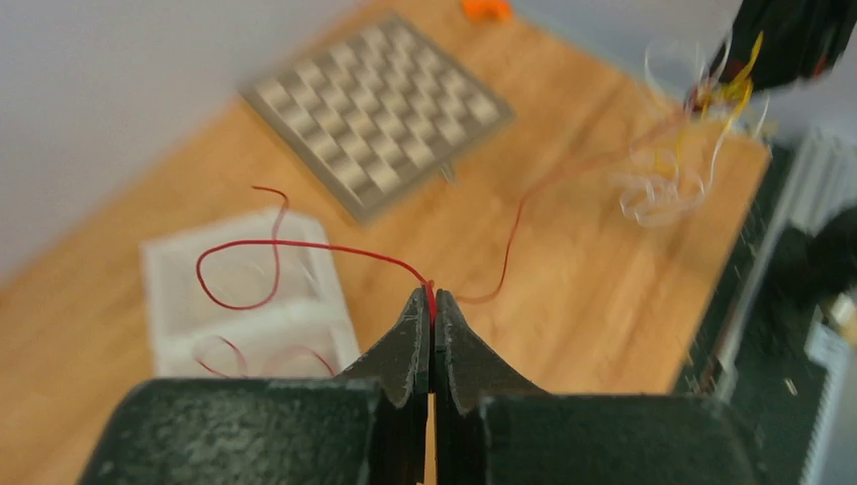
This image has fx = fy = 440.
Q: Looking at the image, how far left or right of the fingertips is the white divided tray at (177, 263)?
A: 0.282 metres to the left.
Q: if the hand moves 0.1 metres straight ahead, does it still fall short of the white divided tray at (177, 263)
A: Yes.
